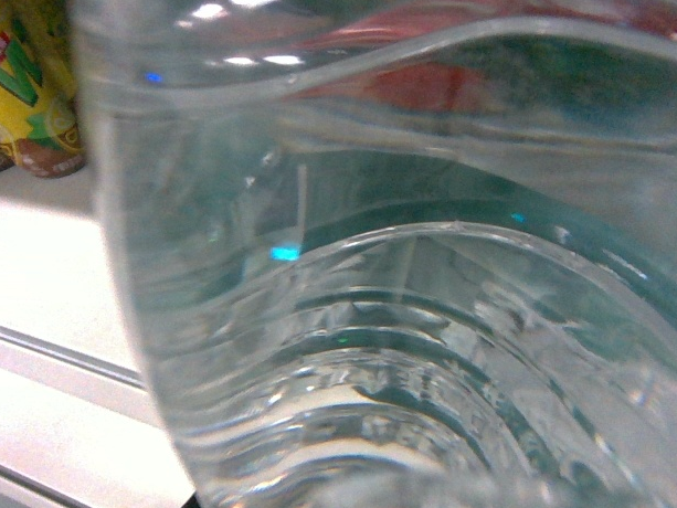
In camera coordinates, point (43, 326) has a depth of 300 mm.
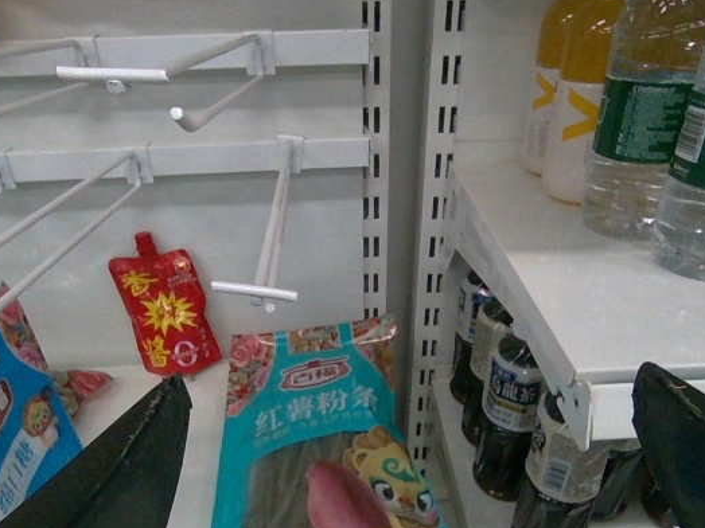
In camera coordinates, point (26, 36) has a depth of 471 mm.
